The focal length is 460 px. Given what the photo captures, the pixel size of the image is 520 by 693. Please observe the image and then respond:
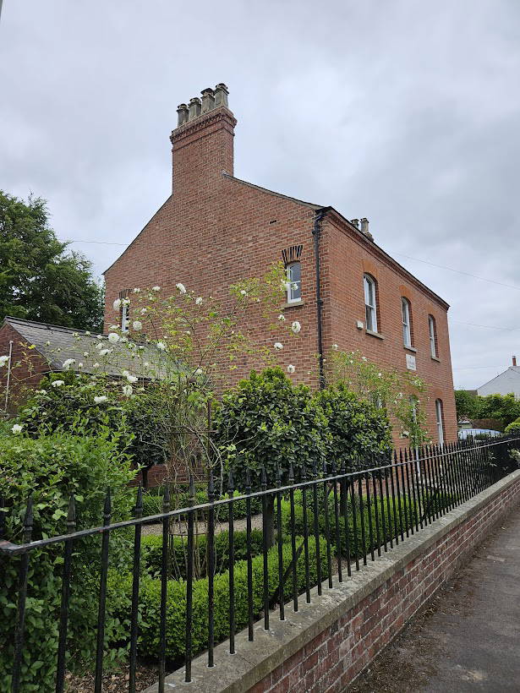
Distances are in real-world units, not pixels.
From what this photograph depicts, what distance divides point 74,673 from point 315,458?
10.6ft

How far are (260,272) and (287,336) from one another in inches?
79.5

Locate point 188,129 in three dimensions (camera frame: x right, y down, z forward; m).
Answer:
(-2.31, -6.97, 14.81)

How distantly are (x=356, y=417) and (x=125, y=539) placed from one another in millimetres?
4429

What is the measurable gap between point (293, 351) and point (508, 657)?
7944 millimetres

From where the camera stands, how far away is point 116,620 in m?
2.33

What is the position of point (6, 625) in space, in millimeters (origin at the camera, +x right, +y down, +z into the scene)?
(-1032, 1137, 1875)

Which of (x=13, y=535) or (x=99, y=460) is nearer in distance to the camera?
(x=13, y=535)

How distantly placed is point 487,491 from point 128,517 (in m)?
7.10

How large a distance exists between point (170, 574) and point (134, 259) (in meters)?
12.3

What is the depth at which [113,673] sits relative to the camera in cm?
309

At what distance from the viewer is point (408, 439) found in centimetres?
1291

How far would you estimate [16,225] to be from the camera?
26.3m

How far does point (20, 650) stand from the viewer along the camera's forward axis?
5.48 ft

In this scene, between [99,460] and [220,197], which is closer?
[99,460]

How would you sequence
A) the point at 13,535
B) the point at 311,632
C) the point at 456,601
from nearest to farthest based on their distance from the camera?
the point at 13,535, the point at 311,632, the point at 456,601

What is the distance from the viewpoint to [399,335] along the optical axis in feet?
49.1

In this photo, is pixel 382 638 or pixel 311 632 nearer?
pixel 311 632

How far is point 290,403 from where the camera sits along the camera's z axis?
17.8ft

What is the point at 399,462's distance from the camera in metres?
4.91

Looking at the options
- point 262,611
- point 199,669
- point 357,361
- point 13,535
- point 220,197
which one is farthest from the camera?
point 220,197

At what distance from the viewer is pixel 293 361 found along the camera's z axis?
11.1m

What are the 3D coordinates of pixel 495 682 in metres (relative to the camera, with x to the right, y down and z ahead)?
(1.67, 2.38, 3.27)
